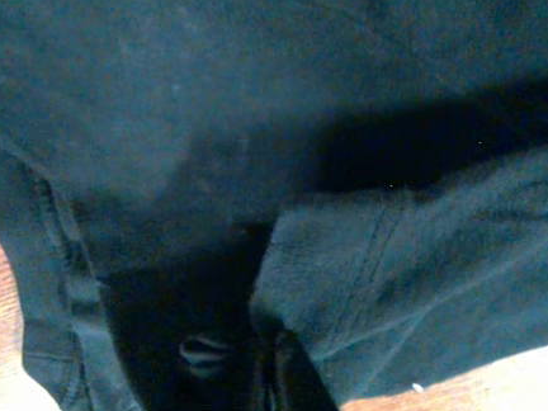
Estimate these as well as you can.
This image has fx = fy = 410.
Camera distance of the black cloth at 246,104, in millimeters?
Its depth is about 123 mm.
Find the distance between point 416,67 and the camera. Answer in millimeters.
Roughly 117 mm.
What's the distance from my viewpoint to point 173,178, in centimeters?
About 13.1 cm.
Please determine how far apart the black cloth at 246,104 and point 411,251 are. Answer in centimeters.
Around 6.7 cm.
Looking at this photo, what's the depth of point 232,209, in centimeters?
Somewhere near 13.3 cm.
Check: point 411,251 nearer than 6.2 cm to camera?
no
